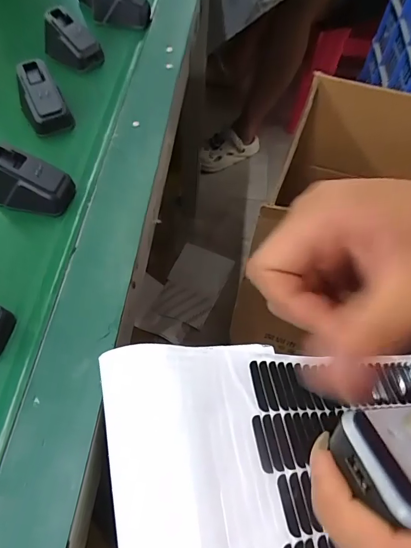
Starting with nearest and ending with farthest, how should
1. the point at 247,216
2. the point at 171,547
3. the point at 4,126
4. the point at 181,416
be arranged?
the point at 171,547, the point at 181,416, the point at 4,126, the point at 247,216

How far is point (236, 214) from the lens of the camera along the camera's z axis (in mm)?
1359

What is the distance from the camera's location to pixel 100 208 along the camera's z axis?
0.349 meters

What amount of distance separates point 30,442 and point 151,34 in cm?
51.1

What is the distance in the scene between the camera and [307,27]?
48.94 inches

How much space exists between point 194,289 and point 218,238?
0.760 ft

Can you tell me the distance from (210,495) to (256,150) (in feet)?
4.871

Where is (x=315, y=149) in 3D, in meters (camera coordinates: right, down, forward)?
(0.221, -0.246, 0.863)

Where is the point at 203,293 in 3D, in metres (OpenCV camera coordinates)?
(-0.012, 0.067, 1.156)

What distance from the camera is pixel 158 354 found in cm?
23.5

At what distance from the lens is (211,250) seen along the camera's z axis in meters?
1.270

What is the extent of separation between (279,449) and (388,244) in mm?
155

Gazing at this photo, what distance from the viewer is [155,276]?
1179mm

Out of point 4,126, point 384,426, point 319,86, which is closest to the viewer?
point 384,426

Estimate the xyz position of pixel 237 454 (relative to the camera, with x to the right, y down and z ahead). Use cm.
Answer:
(2.0, 11.4, 22.5)

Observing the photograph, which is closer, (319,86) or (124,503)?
(124,503)

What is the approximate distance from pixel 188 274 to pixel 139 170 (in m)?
0.797

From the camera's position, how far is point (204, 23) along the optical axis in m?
0.765

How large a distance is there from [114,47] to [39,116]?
0.727 feet

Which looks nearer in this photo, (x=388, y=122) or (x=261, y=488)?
(x=261, y=488)

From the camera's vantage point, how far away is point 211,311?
1.137 m

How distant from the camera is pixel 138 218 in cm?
35.4

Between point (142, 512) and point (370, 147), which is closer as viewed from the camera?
point (142, 512)
